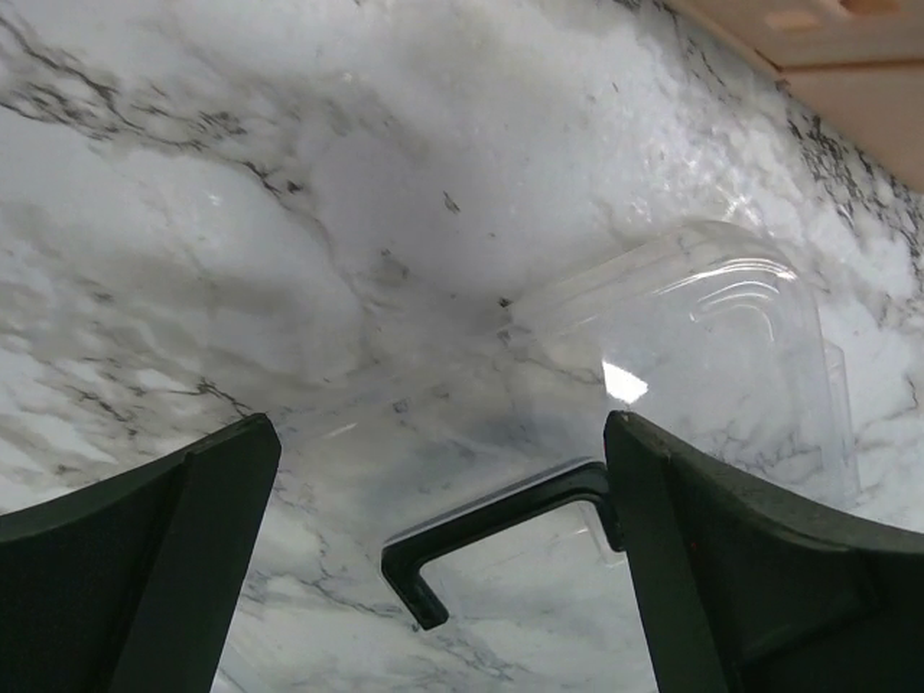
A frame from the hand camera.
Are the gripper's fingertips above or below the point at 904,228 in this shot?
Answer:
In the shot, the gripper's fingertips are below the point at 904,228.
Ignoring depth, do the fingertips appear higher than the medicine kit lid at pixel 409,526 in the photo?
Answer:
Yes.
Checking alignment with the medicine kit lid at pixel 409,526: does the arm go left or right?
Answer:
Should be left.
